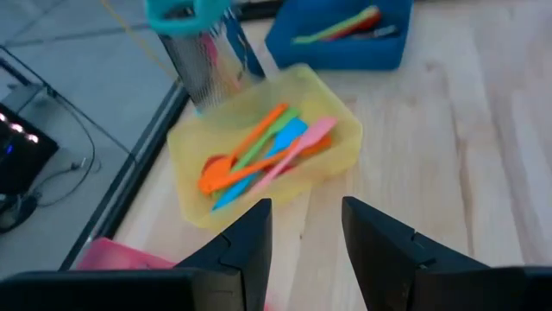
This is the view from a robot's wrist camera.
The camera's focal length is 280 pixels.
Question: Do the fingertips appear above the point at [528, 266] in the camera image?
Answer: yes

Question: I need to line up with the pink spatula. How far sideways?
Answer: 5.1 centimeters to the right

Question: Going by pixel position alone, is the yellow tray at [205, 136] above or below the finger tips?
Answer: above

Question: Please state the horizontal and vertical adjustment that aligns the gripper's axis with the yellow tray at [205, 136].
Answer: 13.5 centimeters to the left and 7.2 centimeters down

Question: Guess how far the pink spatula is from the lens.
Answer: about 42.8 centimeters

